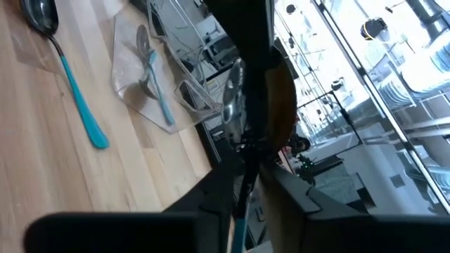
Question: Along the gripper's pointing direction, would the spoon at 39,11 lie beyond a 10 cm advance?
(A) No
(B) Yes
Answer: B

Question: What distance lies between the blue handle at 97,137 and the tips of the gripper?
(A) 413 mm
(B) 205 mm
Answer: B

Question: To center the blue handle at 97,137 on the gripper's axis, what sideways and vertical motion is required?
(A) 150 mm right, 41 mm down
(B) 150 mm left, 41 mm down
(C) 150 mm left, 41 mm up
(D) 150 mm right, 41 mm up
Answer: B

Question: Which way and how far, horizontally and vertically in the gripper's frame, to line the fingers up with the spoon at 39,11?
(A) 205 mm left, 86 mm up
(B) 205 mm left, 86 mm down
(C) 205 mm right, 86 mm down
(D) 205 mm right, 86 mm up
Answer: A

